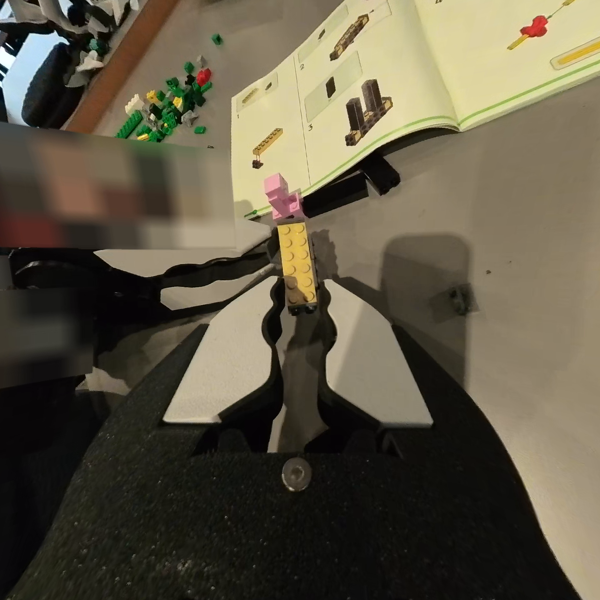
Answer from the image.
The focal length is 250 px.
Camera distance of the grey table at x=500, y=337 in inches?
5.1

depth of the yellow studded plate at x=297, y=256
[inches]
5.5

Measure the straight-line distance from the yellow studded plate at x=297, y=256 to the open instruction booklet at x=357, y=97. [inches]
5.8

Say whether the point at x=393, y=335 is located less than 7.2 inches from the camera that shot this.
Yes

